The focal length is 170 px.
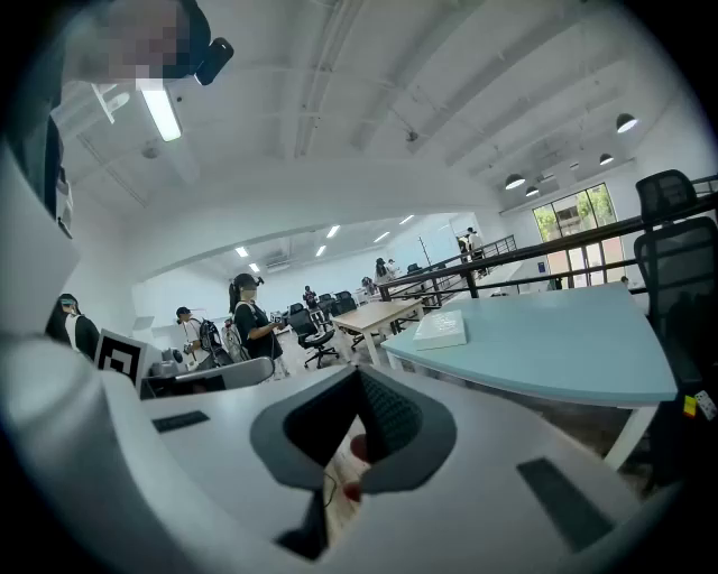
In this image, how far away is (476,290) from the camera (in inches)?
53.05

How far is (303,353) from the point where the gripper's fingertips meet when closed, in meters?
3.906

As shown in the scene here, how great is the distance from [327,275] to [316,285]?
0.485 meters

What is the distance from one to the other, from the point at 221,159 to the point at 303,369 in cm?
370.3

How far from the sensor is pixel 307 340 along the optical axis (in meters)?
2.822

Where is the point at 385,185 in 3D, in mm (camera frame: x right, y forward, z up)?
(526, 3053, 1905)

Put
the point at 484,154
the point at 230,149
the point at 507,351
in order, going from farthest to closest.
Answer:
the point at 484,154, the point at 230,149, the point at 507,351

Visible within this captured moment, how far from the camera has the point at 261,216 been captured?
204.3cm

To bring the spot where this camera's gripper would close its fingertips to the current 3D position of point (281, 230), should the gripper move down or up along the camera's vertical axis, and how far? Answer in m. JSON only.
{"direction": "up", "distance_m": 0.761}

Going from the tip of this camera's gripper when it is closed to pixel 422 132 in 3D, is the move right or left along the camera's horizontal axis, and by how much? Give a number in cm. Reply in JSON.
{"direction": "right", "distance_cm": 135.4}

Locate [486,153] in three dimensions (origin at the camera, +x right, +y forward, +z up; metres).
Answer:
(3.624, 3.398, 3.665)

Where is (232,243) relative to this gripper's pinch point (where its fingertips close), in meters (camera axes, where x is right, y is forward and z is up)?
(-1.630, 1.765, 0.547)

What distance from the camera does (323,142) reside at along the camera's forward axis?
240.0 centimetres

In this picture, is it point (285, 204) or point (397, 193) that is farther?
point (397, 193)

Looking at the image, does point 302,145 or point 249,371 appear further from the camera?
point 302,145

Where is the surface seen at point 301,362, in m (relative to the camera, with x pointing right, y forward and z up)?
(-1.140, 3.062, -1.607)

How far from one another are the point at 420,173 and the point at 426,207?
0.986m

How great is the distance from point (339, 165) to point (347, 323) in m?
2.660

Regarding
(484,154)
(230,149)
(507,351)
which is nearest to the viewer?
(507,351)

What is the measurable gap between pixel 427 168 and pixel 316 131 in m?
3.004

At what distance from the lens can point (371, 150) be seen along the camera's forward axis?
295.8cm

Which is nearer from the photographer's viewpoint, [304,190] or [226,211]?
[226,211]

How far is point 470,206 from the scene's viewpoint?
4459 millimetres

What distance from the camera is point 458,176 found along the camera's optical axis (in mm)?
4337

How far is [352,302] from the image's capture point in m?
2.778

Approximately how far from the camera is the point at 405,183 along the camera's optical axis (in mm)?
3311

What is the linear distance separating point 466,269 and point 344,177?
2459 mm
